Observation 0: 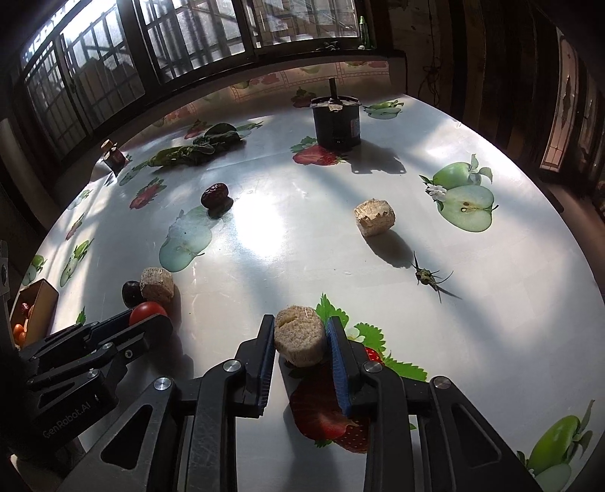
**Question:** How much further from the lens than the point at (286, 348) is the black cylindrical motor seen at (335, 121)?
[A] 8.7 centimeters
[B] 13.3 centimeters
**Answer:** B

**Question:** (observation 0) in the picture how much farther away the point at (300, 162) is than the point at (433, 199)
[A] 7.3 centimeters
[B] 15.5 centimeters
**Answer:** A

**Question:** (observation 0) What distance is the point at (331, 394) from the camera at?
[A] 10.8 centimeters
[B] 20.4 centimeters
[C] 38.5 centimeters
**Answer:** A

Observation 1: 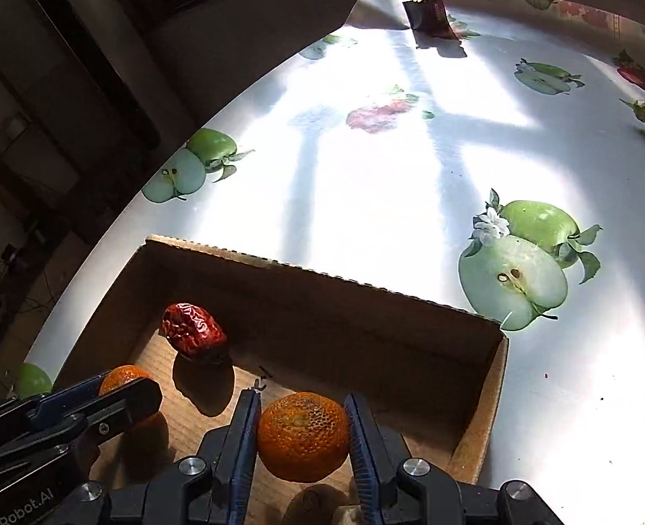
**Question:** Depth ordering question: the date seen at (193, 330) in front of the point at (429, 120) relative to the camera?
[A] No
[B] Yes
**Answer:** B

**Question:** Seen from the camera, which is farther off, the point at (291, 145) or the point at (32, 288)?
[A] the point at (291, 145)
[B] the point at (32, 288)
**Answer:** B

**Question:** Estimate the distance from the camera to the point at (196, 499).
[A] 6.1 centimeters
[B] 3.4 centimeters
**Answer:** A

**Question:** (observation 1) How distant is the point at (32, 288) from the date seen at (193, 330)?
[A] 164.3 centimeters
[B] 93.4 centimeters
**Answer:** A

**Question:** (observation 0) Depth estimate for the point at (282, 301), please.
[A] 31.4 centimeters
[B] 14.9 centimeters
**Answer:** B

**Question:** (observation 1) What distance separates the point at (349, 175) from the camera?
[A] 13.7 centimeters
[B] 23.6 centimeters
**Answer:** B

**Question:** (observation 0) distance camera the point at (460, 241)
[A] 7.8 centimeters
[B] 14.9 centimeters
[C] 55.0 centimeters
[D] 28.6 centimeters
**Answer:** B

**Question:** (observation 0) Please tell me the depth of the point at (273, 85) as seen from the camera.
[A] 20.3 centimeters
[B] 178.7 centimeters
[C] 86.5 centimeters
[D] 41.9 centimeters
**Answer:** D

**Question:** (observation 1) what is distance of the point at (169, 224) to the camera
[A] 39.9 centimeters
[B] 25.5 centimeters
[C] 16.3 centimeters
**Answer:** B

